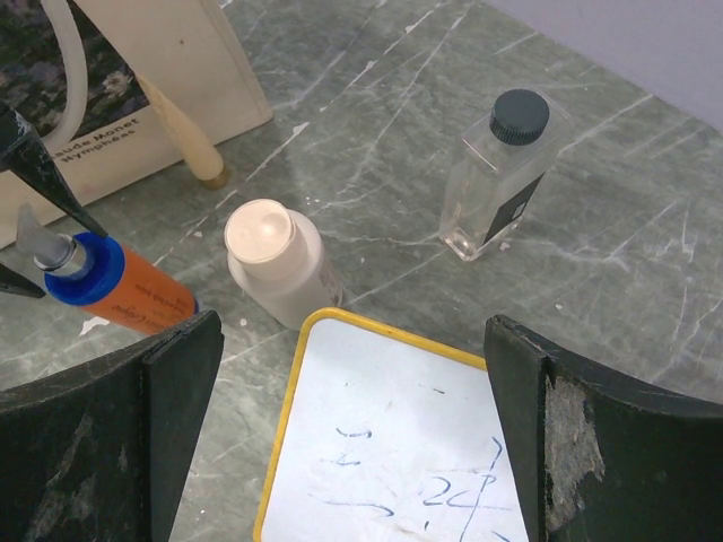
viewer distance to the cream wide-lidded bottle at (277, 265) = 0.292 metres
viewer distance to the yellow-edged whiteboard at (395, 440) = 0.288 metres
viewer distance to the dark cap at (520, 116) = 0.279 metres
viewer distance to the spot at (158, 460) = 0.105 metres
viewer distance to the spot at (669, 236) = 0.431 metres
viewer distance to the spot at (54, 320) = 0.447 metres
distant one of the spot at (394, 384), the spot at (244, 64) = the spot at (244, 64)
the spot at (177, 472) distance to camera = 0.116 metres
